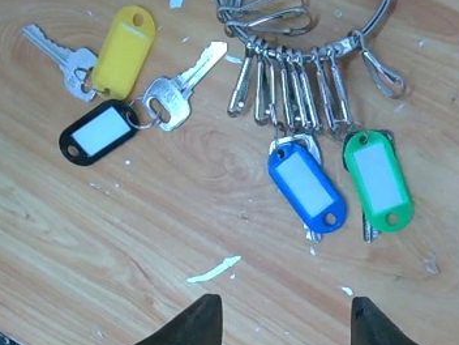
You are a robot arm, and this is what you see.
(1) Which direction, left or right from the camera's perspective, does the green tag at pixel (372, 164) travel if someone pushes it directly toward the black-tagged key at pixel (111, 122)? Return JSON.
Solution: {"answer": "left"}
(2) Would cropping away the right half of the photo leave the black-tagged key at pixel (111, 122) in it? Return JSON.
Solution: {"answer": "yes"}
(3) From the viewpoint of someone looking back toward the camera, is the green tag at pixel (372, 164) left of the yellow-tagged key at pixel (129, 39)? Return JSON.
Solution: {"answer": "yes"}
(4) Seen from the camera, does reaching the yellow-tagged key at pixel (129, 39) from its left put the hand between the blue tag at pixel (297, 174) and the yellow-tagged key at pixel (129, 39)? Return JSON.
Solution: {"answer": "no"}
